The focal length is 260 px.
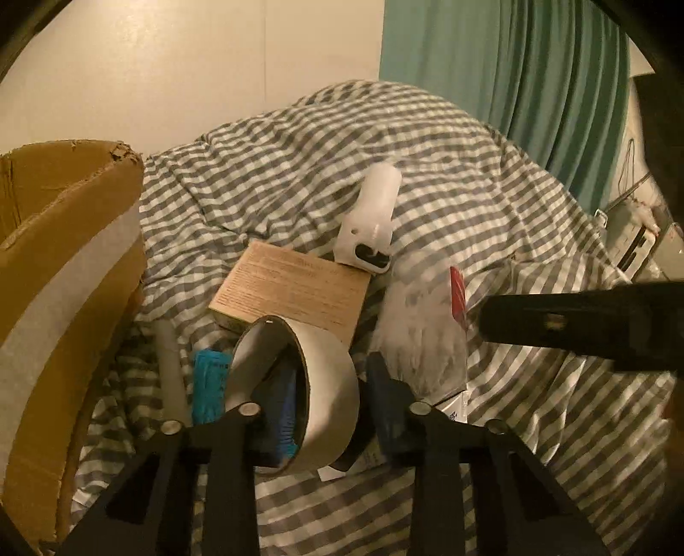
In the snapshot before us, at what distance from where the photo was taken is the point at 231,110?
31.9 cm

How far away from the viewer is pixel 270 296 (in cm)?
18.0

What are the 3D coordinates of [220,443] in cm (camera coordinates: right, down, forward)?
(-3.1, 4.2, 6.0)

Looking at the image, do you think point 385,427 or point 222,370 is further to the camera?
point 222,370

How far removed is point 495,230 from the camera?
23.7 cm

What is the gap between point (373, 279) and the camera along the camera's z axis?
19.4 centimetres

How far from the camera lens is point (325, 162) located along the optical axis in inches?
10.21

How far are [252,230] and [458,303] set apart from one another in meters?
0.207

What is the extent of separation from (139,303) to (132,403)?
0.326 feet

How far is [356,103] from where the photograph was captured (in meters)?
0.278

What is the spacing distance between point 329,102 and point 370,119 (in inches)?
3.02

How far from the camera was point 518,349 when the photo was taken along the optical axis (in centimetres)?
16.3

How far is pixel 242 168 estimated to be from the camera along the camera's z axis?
10.75 inches

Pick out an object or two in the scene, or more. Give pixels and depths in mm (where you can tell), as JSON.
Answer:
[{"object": "rumpled grey-and-white checked duvet", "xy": [428, 171], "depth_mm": 245}, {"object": "tape roll", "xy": [299, 394]}, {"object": "plain cream wall", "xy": [193, 64]}]

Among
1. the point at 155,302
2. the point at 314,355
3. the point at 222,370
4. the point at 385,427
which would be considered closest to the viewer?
the point at 385,427

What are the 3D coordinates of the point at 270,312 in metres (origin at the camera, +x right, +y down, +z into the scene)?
(-0.041, 0.014, 0.174)

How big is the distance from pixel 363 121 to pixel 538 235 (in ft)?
0.834
